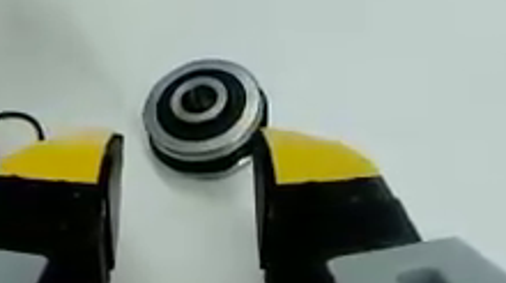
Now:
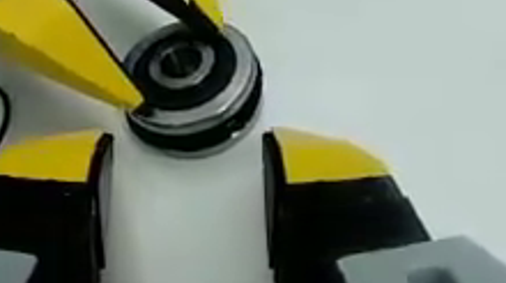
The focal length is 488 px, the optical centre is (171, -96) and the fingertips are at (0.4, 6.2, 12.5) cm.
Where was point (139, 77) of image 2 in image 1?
[161, 111]
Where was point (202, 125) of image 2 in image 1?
[217, 153]
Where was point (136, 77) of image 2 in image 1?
[159, 111]
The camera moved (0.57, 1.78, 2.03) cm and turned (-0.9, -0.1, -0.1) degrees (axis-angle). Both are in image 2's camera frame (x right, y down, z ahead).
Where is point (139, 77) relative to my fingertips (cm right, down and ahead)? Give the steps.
Same point in image 1: (161, 111)
Lens distortion: too large to triangulate
Estimated depth ≈ 13.6 cm
Right of the camera ≈ -0.9 cm
Down from the camera ≈ 5.0 cm
Offset = (right, down, depth) - fingertips = (-0.9, 5.0, 13.6) - (0.4, 6.2, 12.5) = (-1.3, -1.2, 1.1) cm
If I closed now, would that point be between the fingertips? maybe
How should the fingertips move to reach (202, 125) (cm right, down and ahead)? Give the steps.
Same point in image 1: (217, 153)
Lens distortion: too large to triangulate
Estimated depth ≈ 12.0 cm
Right of the camera ≈ 0.8 cm
Down from the camera ≈ 5.9 cm
Offset = (right, down, depth) - fingertips = (0.8, 5.9, 12.0) - (0.4, 6.2, 12.5) = (0.4, -0.3, -0.5) cm
If I closed now, would that point be between the fingertips? yes
